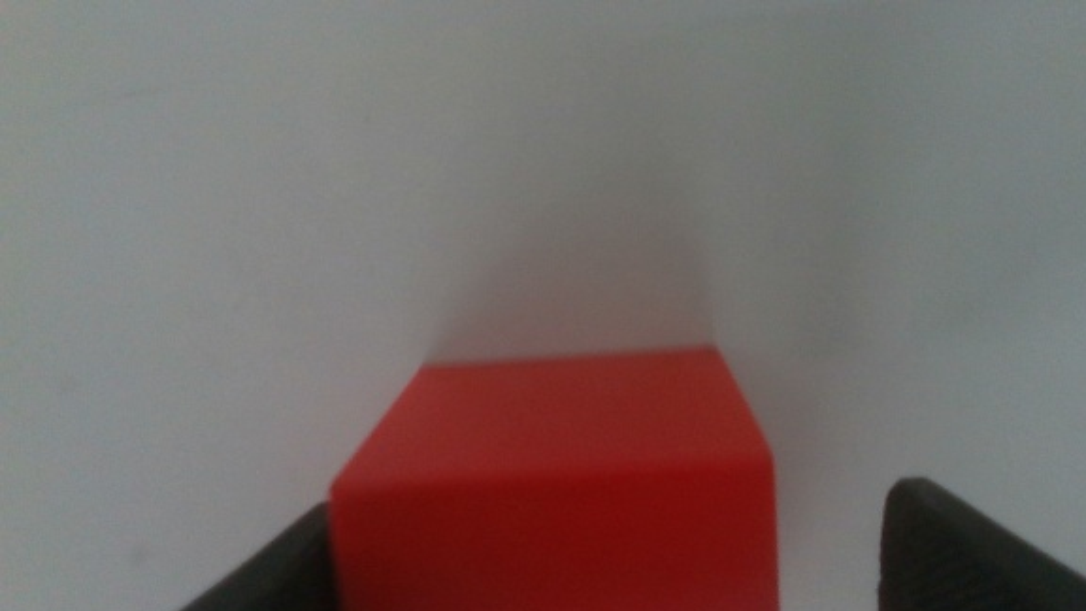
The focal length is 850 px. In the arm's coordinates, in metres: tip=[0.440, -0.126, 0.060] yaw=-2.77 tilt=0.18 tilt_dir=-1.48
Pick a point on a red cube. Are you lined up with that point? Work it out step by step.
Red cube: pixel (557, 510)
Going straight down, the gripper lands at: (631, 562)
Gap right in the image ≈ -0.009 m
Gap up in the image ≈ 0.015 m
Image right, in the arm's axes = (cos(yaw), sin(yaw)) = (cos(-2.77), sin(-2.77)) = (-0.932, -0.363)
Image up, in the arm's axes = (-sin(yaw), cos(yaw)) = (0.363, -0.932)
Move = gap right × image right + gap up × image up = -0.009 × (-0.932, -0.363) + 0.015 × (0.363, -0.932) = (0.014, -0.011) m
Target = tip + move = (0.440, -0.126) + (0.014, -0.011) = (0.454, -0.137) m
Length of the move = √(0.014² + (-0.011)²) = 0.018 m
Lined up (within 0.02 m)? 0.018 < 0.02, so yes
